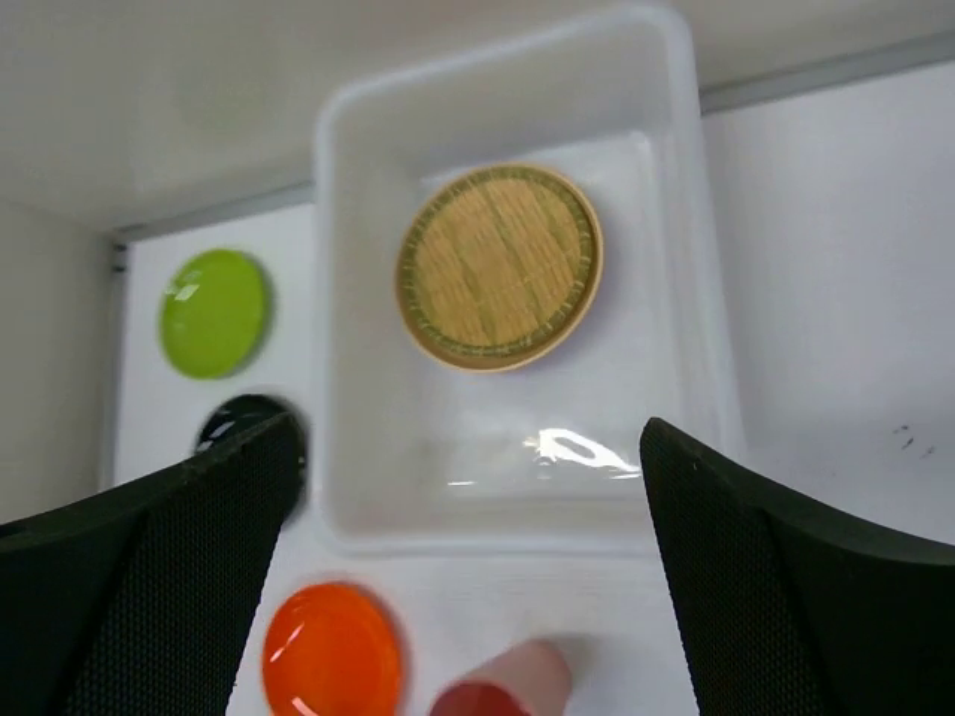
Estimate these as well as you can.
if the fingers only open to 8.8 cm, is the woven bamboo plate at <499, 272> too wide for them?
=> Yes.
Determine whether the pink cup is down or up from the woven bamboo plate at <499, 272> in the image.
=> Down.
